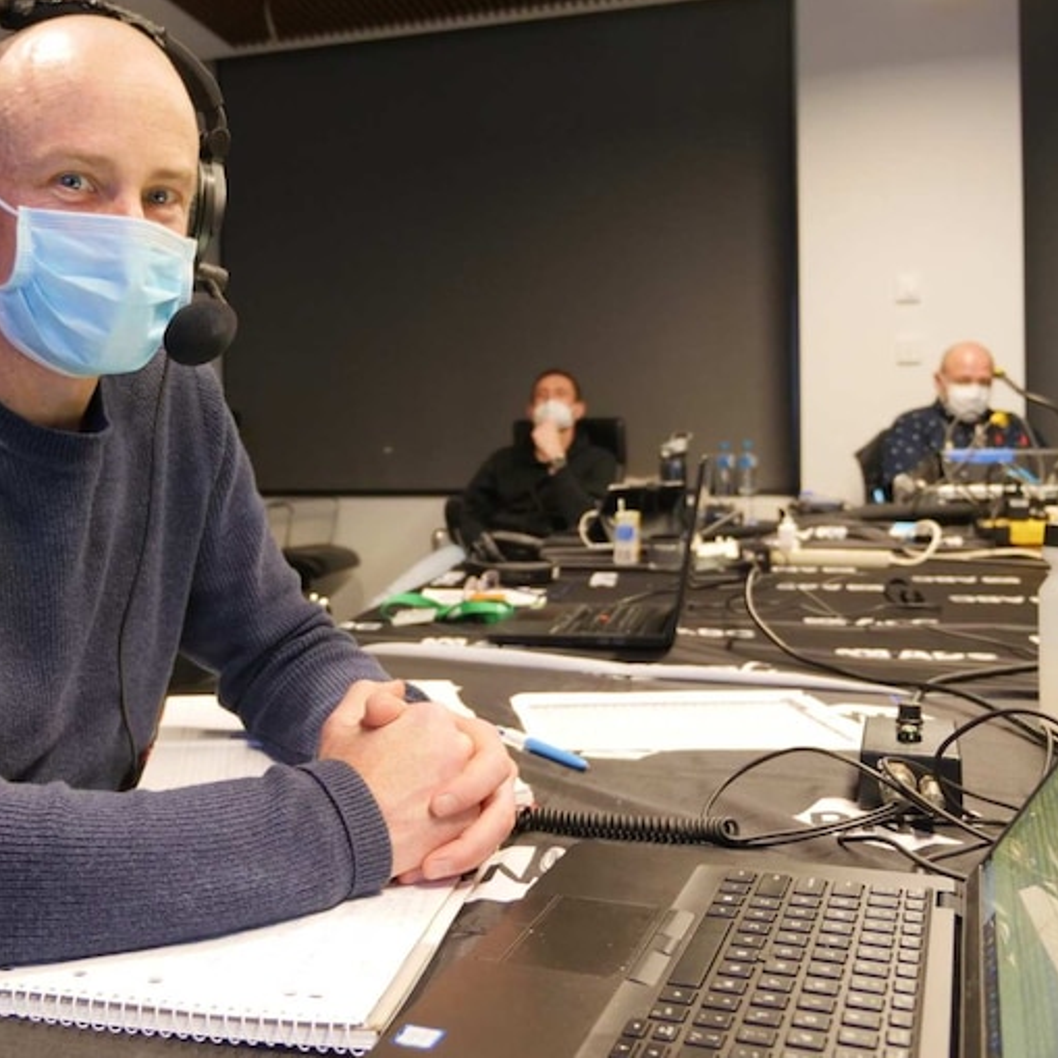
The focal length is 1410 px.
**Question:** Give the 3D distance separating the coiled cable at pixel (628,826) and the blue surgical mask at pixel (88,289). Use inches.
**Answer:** 19 in.

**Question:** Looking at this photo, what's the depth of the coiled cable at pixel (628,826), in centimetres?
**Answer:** 82 cm.

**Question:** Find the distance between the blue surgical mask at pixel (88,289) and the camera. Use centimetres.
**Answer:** 94 cm.

